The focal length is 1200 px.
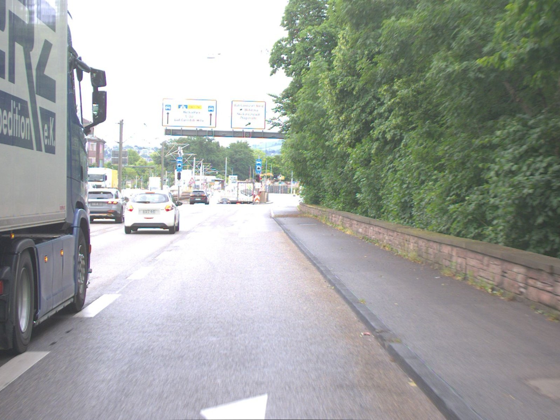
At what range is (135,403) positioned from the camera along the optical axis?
332 inches

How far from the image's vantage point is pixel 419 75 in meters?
23.5

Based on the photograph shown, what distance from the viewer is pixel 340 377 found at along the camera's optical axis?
988cm

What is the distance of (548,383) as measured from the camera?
9.06 meters

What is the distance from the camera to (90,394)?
890cm

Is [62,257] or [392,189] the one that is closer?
[62,257]

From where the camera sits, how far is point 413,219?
28.9m

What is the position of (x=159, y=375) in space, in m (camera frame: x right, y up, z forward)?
(-0.99, -1.35, 9.85)

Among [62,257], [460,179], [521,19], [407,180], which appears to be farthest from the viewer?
[407,180]

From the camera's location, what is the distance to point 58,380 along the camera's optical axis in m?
9.53

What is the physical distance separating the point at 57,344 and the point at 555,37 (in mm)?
8503

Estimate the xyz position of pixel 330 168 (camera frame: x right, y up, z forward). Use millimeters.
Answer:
(2556, 2062, 60550)

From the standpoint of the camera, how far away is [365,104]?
34192 mm

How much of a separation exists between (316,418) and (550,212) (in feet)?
34.7

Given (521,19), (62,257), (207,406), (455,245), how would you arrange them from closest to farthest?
(207,406), (62,257), (521,19), (455,245)

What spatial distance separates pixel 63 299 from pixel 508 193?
990cm

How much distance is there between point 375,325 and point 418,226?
40.7 ft

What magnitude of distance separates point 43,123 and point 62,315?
2.37 meters

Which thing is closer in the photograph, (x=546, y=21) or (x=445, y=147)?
(x=546, y=21)

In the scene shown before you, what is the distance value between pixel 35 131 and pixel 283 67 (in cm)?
5340

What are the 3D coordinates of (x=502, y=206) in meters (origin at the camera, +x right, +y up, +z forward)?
(4.06, 0.07, 21.93)

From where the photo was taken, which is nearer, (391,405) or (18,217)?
(391,405)

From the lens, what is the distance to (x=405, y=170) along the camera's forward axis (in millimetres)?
33551
